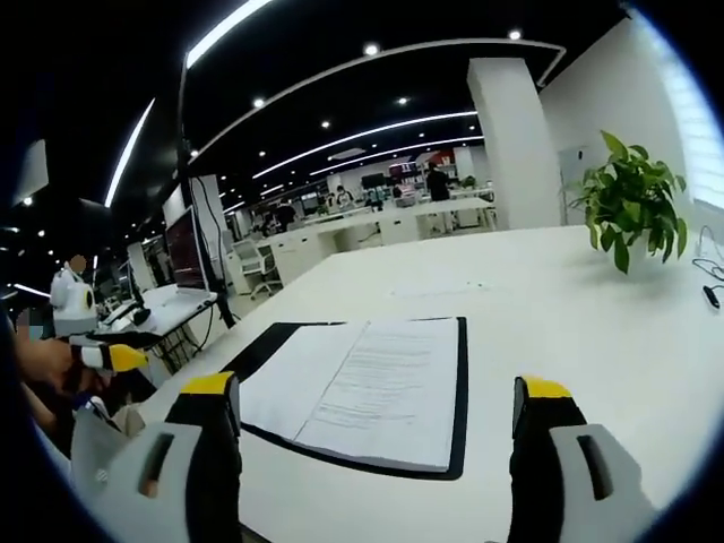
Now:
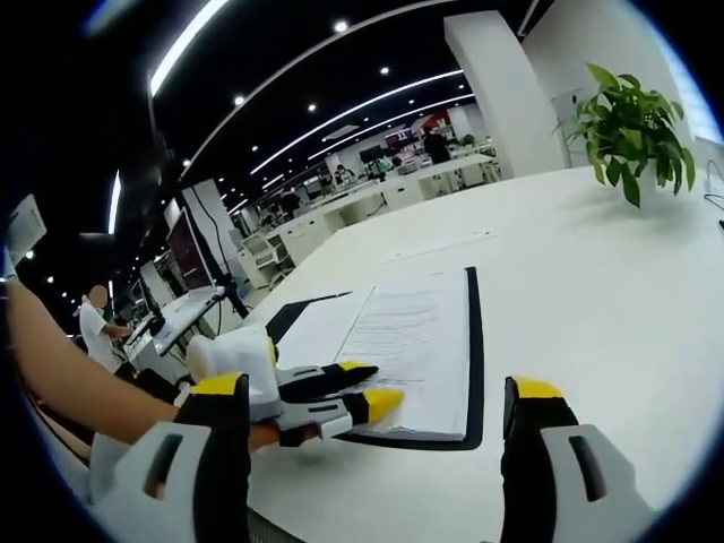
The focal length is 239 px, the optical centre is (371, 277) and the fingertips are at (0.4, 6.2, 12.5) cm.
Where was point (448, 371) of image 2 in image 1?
[435, 411]
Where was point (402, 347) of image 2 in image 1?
[393, 384]
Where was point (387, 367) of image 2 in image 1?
[378, 400]
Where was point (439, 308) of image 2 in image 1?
[430, 352]
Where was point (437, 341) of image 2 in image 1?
[426, 382]
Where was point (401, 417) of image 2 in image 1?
[390, 448]
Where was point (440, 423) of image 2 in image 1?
[426, 456]
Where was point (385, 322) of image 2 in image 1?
[378, 359]
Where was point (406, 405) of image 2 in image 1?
[395, 437]
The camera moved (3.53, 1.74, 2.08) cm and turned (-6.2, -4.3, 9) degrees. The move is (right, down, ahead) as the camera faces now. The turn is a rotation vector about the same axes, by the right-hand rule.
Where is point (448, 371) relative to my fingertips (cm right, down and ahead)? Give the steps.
Match in image 1: (435, 411)
Lens distortion: too large to triangulate
Depth ≈ 23.1 cm
Right of the camera ≈ 8.2 cm
Down from the camera ≈ 10.0 cm
From the fingertips = (right, down, depth) − fingertips = (8.2, 10.0, 23.1) − (0.4, 6.2, 12.5) = (7.8, 3.8, 10.6) cm
Between the fingers? no
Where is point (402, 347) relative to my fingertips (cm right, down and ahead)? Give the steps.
Match in image 1: (393, 384)
Lens distortion: too large to triangulate
Depth ≈ 29.6 cm
Right of the camera ≈ 4.0 cm
Down from the camera ≈ 9.1 cm
From the fingertips = (right, down, depth) − fingertips = (4.0, 9.1, 29.6) − (0.4, 6.2, 12.5) = (3.6, 2.9, 17.1) cm
Between the fingers? no
